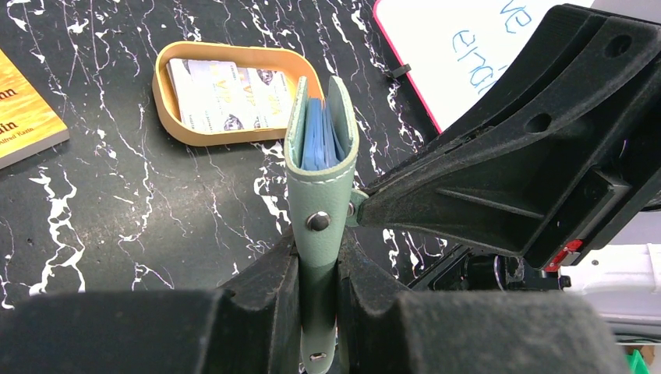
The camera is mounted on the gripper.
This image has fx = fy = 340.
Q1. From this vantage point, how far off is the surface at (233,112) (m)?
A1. about 0.367 m

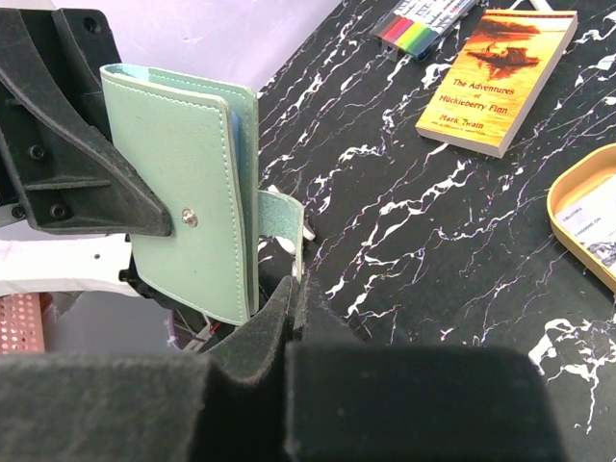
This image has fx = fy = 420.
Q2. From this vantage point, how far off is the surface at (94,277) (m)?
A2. about 0.457 m

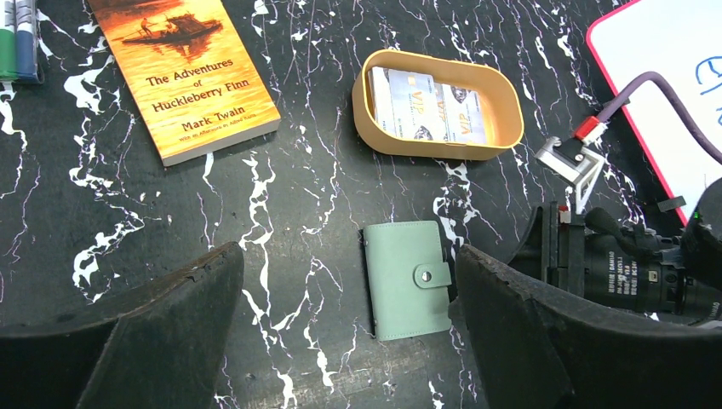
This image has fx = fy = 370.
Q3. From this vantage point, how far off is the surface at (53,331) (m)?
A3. about 0.059 m

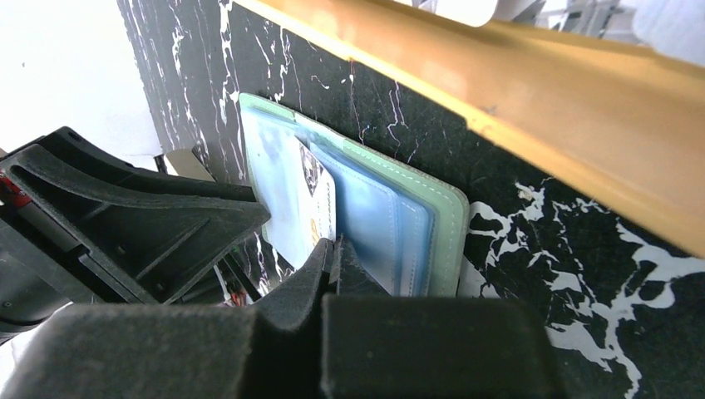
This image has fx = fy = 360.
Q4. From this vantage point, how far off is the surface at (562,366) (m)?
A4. about 0.098 m

